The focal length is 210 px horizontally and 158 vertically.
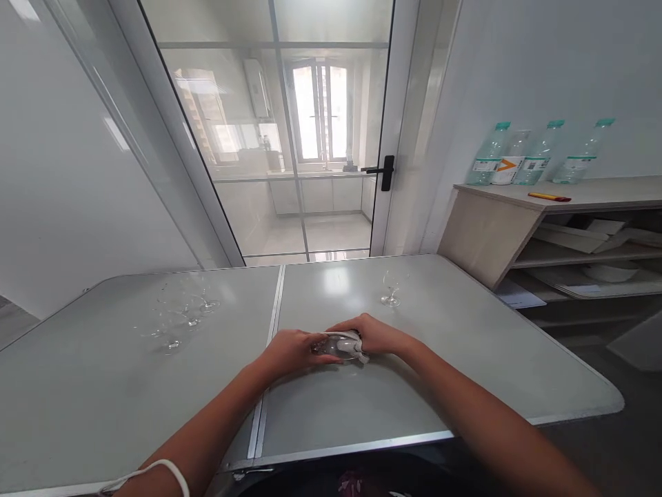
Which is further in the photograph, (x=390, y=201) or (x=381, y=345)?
(x=390, y=201)

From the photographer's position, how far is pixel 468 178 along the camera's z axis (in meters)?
0.70

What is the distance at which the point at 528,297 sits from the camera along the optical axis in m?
0.75

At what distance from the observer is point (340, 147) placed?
2.83 metres

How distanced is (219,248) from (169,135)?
1.969 ft

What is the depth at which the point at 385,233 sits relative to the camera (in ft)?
3.52

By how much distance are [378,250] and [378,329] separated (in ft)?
2.62

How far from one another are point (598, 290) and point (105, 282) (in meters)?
1.76

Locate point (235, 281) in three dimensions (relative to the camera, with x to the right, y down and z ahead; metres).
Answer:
(-0.599, 0.280, 1.346)

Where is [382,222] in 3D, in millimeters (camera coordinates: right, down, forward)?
(248, -165, 1020)

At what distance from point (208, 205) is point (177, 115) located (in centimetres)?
38.7

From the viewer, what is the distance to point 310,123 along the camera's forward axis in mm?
2675

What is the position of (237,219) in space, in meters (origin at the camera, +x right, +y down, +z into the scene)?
(-0.795, -0.331, 1.826)

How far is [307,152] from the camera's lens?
2958 mm

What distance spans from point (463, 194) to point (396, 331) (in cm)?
59.4

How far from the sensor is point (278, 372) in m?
0.34

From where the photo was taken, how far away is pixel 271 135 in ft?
7.46

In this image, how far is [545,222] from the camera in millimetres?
735

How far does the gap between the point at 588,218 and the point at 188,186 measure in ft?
4.50
